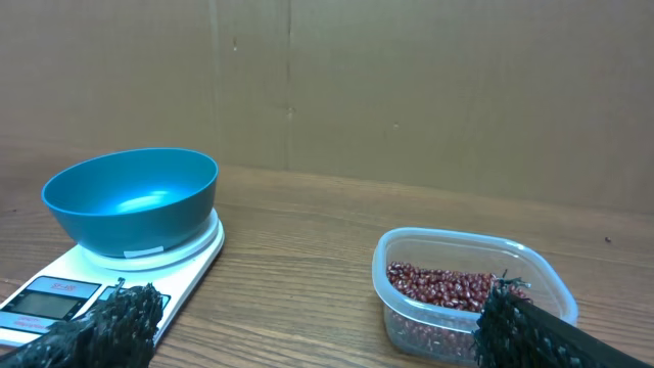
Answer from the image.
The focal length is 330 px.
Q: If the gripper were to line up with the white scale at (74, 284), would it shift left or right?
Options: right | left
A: left
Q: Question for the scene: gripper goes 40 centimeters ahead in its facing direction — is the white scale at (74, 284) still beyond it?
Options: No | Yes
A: No
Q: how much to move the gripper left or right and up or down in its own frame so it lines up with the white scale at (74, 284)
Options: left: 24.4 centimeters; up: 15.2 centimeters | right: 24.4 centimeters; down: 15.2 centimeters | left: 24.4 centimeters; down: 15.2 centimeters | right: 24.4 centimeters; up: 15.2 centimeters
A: left: 24.4 centimeters; down: 15.2 centimeters
